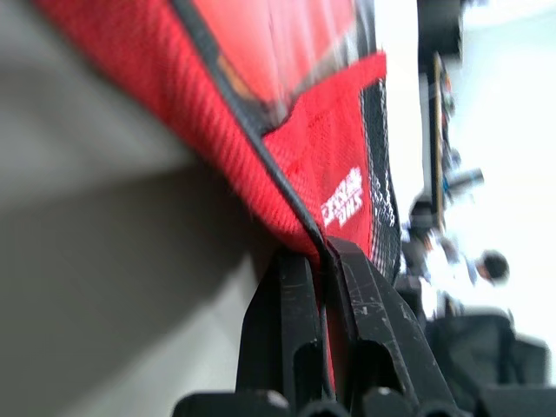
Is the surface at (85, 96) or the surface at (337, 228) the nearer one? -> surface at (85, 96)
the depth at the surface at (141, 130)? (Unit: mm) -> 78
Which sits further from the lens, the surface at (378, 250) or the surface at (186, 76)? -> surface at (378, 250)
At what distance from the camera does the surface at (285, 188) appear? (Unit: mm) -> 72
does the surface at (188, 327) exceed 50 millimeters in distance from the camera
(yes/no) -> yes
